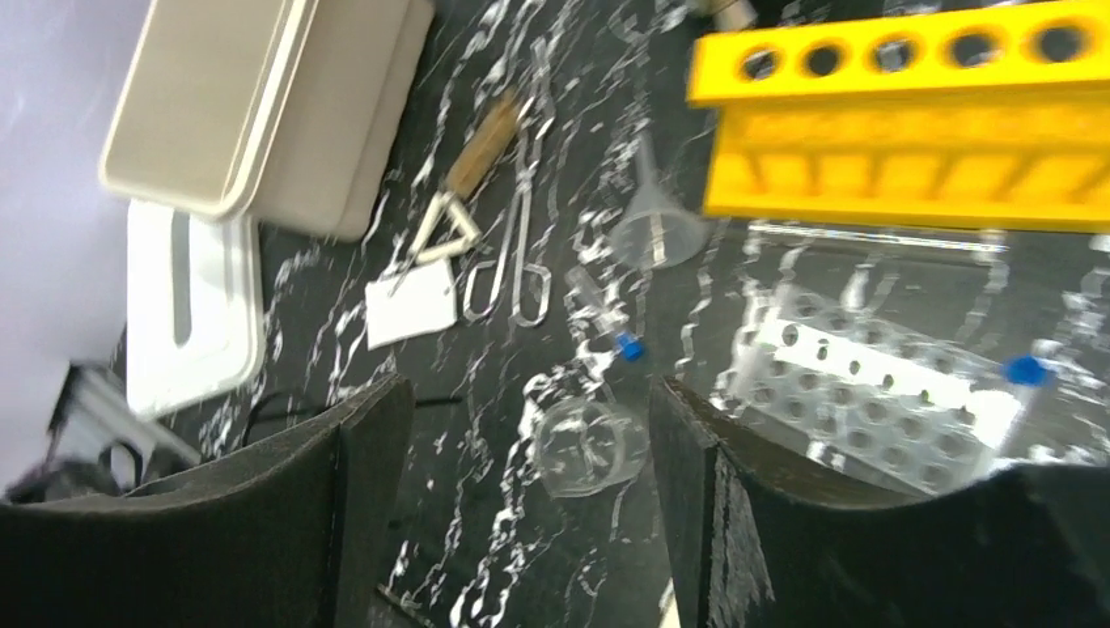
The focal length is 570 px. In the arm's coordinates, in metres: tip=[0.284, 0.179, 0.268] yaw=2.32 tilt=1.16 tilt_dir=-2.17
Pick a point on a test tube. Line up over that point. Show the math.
Test tube: pixel (606, 319)
Where the gripper would land: (717, 423)
Gap right in the image ~ -0.074 m
Gap up in the image ~ 0.077 m
Image right, in the arm's axes = (cos(yaw), sin(yaw)) = (cos(2.32), sin(2.32)) = (-0.681, 0.732)
Image up, in the arm's axes = (-sin(yaw), cos(yaw)) = (-0.732, -0.681)
Move = gap right * image right + gap up * image up = -0.074 * (-0.681, 0.732) + 0.077 * (-0.732, -0.681) = (-0.006, -0.107) m
New position = tip + move = (0.284, 0.179) + (-0.006, -0.107) = (0.278, 0.072) m
Length of the move = sqrt((-0.006)**2 + (-0.107)**2) = 0.107 m
Lined up before moving (within 0.02 m)? 0.107 >= 0.02, so no
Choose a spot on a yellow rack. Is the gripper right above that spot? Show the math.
Yellow rack: pixel (923, 118)
Where the gripper would land: (717, 423)
Gap right in the image ~ 0.137 m
Gap up in the image ~ 0.171 m
Image right, in the arm's axes = (cos(yaw), sin(yaw)) = (cos(2.32), sin(2.32)) = (-0.681, 0.732)
Image up, in the arm's axes = (-sin(yaw), cos(yaw)) = (-0.732, -0.681)
Move = gap right * image right + gap up * image up = 0.137 * (-0.681, 0.732) + 0.171 * (-0.732, -0.681) = (-0.218, -0.016) m
New position = tip + move = (0.284, 0.179) + (-0.218, -0.016) = (0.066, 0.163) m
Length of the move = sqrt((-0.218)**2 + (-0.016)**2) = 0.219 m
Lined up (within 0.02 m)? 0.219 >= 0.02, so no
